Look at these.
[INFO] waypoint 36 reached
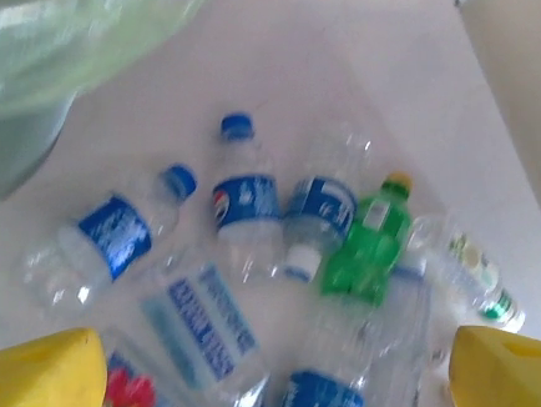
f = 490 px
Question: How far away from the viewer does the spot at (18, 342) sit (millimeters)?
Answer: 351

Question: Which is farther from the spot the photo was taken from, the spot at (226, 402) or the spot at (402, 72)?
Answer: spot at (402, 72)

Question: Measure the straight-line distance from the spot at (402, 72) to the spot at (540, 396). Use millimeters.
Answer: 634

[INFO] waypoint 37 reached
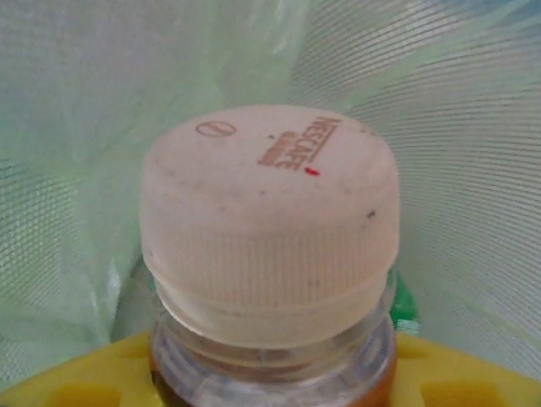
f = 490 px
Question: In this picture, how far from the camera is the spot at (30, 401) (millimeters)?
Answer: 68

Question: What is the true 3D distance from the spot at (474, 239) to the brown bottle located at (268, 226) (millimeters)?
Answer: 193

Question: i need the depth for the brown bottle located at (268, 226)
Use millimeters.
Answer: 56

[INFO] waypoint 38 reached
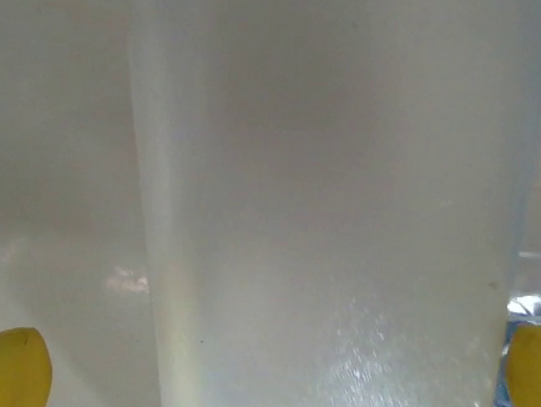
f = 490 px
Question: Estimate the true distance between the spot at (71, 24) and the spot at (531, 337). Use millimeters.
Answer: 107

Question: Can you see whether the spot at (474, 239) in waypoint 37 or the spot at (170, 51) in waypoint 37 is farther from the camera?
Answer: spot at (474, 239) in waypoint 37

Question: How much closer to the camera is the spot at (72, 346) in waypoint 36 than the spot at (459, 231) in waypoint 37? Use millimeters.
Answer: 145

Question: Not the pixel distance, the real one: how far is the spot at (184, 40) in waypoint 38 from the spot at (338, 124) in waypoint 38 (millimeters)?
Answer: 39

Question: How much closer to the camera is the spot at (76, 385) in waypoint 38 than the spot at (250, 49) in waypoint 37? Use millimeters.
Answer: 32

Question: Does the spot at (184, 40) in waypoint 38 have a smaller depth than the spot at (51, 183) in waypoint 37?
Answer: Yes.

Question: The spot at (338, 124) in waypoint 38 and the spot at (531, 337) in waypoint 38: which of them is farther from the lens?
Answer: spot at (338, 124) in waypoint 38

